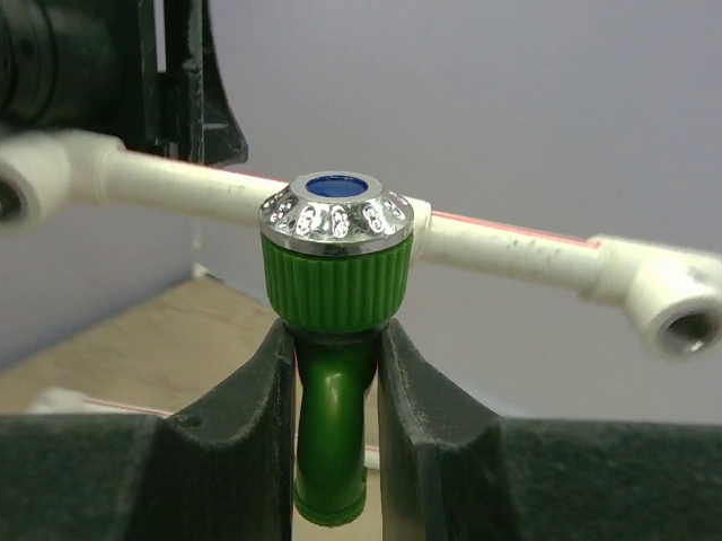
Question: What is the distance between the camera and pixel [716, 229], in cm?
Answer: 53.2 cm.

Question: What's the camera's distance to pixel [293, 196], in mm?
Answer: 112 mm.

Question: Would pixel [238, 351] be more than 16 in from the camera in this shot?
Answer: Yep.

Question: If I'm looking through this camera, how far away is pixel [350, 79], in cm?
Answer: 66.3 cm.

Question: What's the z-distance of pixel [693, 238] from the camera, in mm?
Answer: 544 mm.

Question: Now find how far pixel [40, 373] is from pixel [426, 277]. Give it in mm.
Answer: 523 mm.

